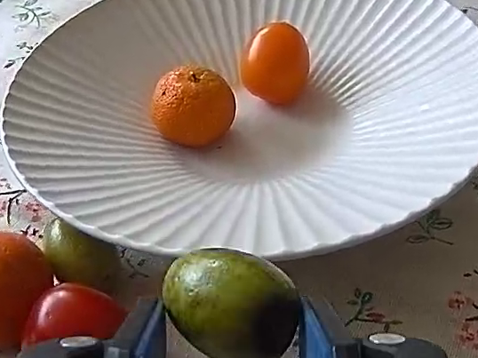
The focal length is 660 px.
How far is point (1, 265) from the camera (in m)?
0.212
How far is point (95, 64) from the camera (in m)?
0.312
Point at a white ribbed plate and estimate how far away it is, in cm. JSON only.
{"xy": [395, 119], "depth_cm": 27.5}
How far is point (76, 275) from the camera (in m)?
0.232
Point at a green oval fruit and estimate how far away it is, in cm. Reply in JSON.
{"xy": [237, 307], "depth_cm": 13.4}
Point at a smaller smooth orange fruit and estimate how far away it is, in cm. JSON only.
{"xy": [277, 54], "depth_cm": 29.8}
